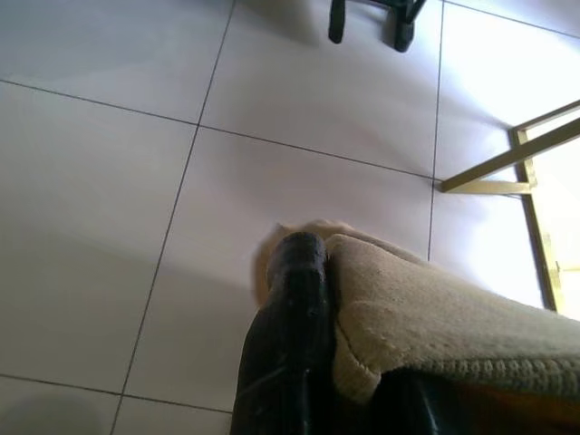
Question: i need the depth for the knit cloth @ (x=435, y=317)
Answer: 0.062 meters.

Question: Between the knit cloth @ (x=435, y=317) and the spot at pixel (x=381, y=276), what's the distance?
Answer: 0.014 meters.

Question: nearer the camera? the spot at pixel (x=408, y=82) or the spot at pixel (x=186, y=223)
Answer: The spot at pixel (x=186, y=223).

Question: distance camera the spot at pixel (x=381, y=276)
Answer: 0.073 meters.

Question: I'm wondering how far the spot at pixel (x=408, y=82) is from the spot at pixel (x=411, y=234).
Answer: 0.389 meters.

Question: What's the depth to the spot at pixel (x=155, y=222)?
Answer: 0.710 meters.

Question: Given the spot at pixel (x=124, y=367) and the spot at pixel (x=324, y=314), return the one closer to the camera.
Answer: The spot at pixel (x=324, y=314).

